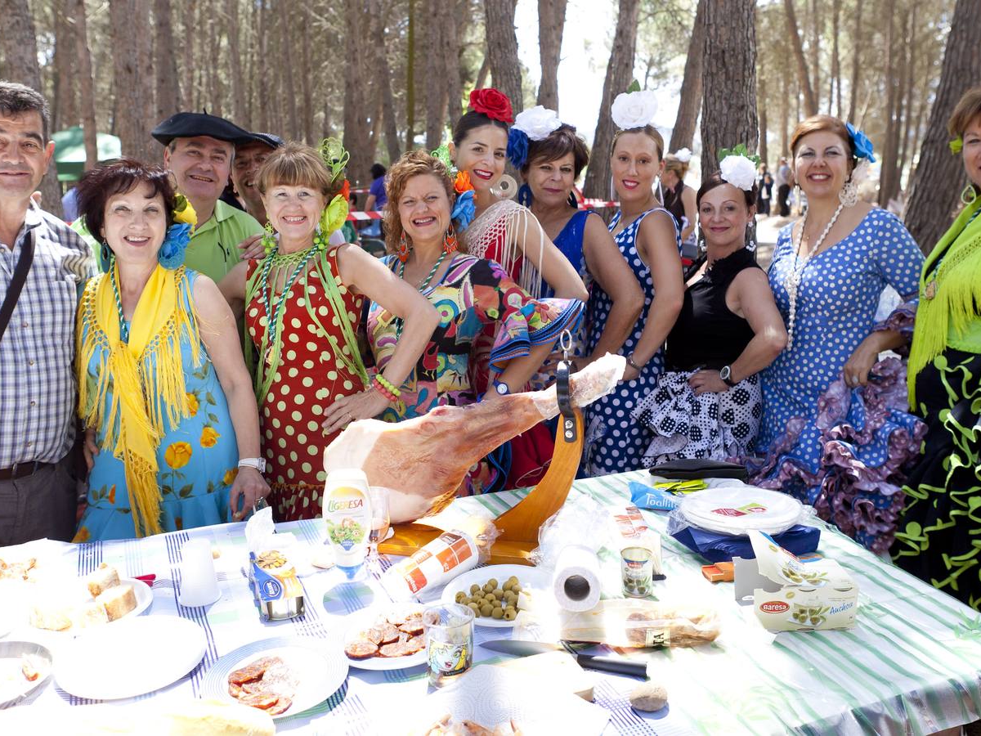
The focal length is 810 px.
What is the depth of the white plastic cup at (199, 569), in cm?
193.1
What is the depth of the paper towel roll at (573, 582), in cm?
177.9
